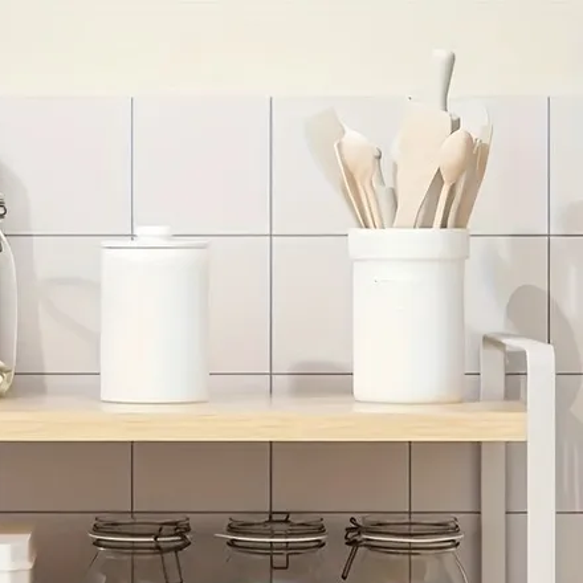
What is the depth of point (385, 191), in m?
2.010
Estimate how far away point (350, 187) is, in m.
1.990
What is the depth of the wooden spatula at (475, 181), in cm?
197.8
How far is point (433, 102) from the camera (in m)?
1.987
